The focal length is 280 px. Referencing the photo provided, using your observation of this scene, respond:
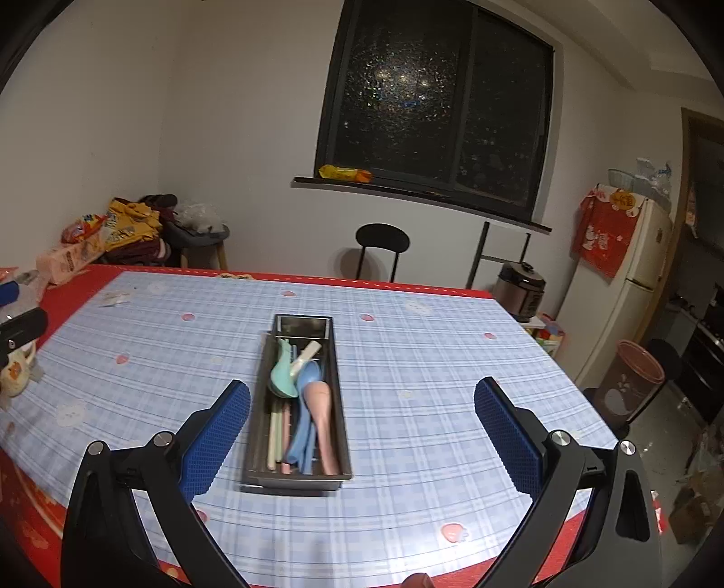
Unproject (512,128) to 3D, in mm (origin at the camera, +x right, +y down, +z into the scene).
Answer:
(942, -1068, 1291)

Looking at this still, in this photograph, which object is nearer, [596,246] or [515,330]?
[515,330]

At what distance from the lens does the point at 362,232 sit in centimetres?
123.0

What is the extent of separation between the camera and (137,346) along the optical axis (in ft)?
1.156

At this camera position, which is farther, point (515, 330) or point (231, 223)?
point (231, 223)

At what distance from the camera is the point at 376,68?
107.8 cm

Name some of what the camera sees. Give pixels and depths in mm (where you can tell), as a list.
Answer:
- rice cooker [521,290]: 1230 mm
- blue spoon [306,416]: 294 mm
- tabletop [453,385]: 407 mm
- white fridge [625,290]
- black stool [383,242]: 1226 mm
- dark window [435,104]

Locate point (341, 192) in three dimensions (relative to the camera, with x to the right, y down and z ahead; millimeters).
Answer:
(-92, -522, 1280)

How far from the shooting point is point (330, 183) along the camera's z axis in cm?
122.5

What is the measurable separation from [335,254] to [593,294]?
1.626 metres

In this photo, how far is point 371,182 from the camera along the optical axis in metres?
1.309

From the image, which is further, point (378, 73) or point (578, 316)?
point (578, 316)

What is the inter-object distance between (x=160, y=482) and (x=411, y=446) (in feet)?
1.009

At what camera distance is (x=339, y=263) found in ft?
4.744

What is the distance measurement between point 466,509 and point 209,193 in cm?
149.3

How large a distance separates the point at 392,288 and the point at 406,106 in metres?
1.132

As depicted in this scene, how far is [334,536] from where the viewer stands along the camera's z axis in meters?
0.189

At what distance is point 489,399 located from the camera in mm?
91
